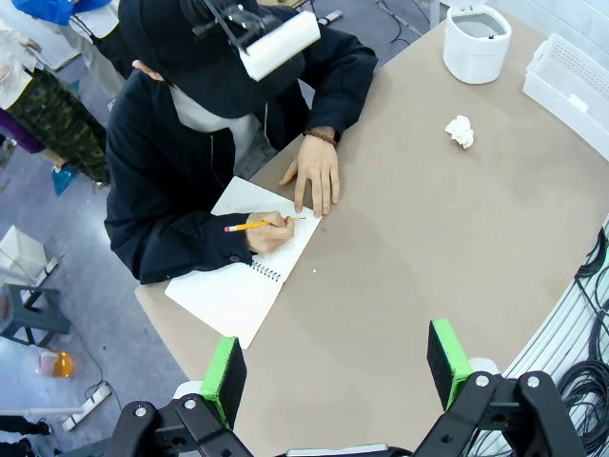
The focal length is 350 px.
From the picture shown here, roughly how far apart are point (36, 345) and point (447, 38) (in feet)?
8.277

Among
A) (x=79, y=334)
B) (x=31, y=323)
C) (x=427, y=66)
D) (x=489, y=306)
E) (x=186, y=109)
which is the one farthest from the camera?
(x=79, y=334)

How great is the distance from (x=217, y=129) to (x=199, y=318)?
1.205 feet

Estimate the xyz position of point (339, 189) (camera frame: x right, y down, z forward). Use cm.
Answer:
(6.5, -7.9, 62.3)

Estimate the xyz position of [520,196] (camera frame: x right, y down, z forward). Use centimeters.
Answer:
(41.1, -6.9, 55.9)

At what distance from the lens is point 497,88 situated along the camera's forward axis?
2.098 feet

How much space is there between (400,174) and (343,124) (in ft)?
0.477

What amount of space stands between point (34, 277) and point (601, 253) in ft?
9.126

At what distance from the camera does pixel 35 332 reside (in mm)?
1730

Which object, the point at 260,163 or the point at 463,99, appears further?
the point at 260,163

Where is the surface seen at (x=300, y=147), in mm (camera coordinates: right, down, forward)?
(-7, -165, 645)

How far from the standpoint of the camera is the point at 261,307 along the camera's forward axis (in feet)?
1.965

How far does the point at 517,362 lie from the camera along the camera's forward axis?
23.02 inches

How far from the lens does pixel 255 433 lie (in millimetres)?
528

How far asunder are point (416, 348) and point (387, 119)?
0.447m

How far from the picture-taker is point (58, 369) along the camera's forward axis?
1.520 metres

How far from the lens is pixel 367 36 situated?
1.926m

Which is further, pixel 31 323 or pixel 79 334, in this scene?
pixel 79 334

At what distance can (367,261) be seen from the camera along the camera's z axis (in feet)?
1.923

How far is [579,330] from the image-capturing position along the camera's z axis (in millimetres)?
569

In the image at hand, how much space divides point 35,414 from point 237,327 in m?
1.443

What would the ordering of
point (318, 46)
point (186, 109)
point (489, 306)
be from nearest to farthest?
1. point (489, 306)
2. point (186, 109)
3. point (318, 46)

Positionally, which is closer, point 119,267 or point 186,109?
point 186,109
